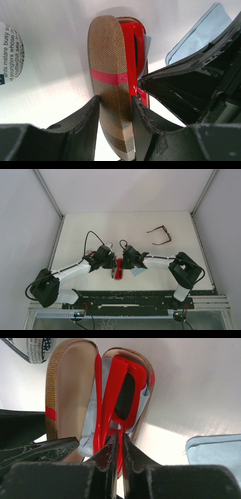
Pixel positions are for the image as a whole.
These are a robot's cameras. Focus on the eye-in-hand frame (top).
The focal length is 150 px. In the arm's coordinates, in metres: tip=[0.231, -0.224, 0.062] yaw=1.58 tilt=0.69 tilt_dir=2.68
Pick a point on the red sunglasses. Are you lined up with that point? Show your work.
Red sunglasses: at (133, 47)
Spot straight below the gripper: (114, 98)
Gap right in the image ≈ 0.027 m
Gap up in the image ≈ 0.051 m
Image right, in the arm's axes = (cos(yaw), sin(yaw)) = (cos(1.58), sin(1.58)) = (-0.009, 1.000)
Image up, in the arm's axes = (-sin(yaw), cos(yaw)) = (-1.000, -0.009)
Move = gap right × image right + gap up × image up = 0.027 × (-0.009, 1.000) + 0.051 × (-1.000, -0.009) = (-0.051, 0.027) m
Target = tip + move = (0.231, -0.224) + (-0.051, 0.027) = (0.180, -0.197) m
Distance to move = √((-0.051)² + 0.027²) = 0.058 m
Lined up (within 0.02 m)? 0.058 ≥ 0.02, so no
